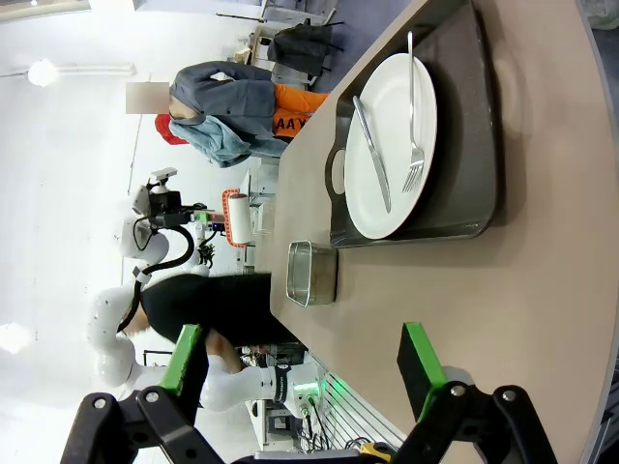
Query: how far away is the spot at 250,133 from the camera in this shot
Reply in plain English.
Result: From the lens, the spot at 250,133 is about 2.1 metres away.
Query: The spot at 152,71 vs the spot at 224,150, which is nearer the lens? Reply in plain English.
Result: Measured from the camera, the closer of the spot at 152,71 and the spot at 224,150 is the spot at 224,150.
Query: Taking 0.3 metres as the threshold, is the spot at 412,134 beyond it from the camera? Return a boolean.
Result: true
